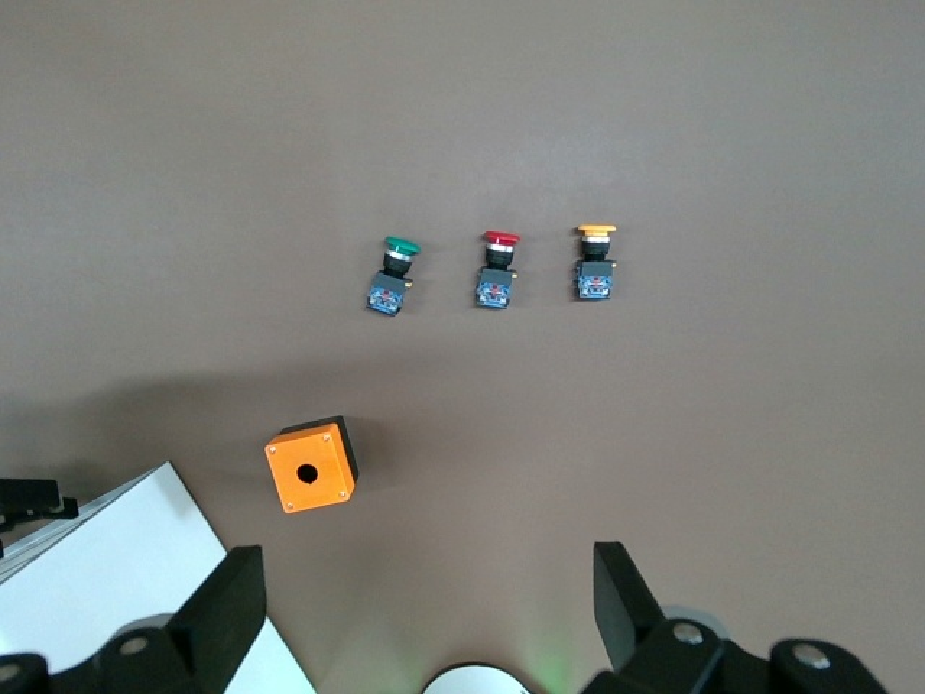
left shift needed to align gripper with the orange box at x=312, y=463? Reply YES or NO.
YES
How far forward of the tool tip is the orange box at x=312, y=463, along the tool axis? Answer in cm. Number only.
40.8
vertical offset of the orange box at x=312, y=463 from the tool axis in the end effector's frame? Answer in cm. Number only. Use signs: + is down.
10.6
